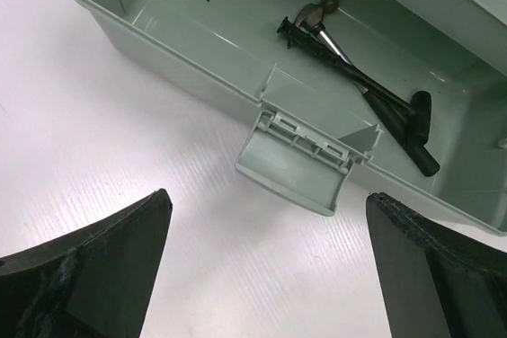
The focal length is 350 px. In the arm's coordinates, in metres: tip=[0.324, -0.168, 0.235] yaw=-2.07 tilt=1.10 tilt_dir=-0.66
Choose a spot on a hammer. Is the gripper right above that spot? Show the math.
Hammer: pixel (311, 17)
Where the gripper would land: (214, 216)
Gap right in the image ~ 0.095 m
Gap up in the image ~ 0.219 m
Image right, in the arm's axes = (cos(yaw), sin(yaw)) = (cos(-2.07), sin(-2.07)) = (-0.479, -0.878)
Image up, in the arm's axes = (-sin(yaw), cos(yaw)) = (0.878, -0.479)
Move = gap right * image right + gap up * image up = 0.095 * (-0.479, -0.878) + 0.219 * (0.878, -0.479) = (0.147, -0.188) m
New position = tip + move = (0.324, -0.168) + (0.147, -0.188) = (0.471, -0.356) m
Distance to move = sqrt(0.147**2 + (-0.188)**2) = 0.239 m
Lined up (within 0.02 m)? 0.239 >= 0.02, so no
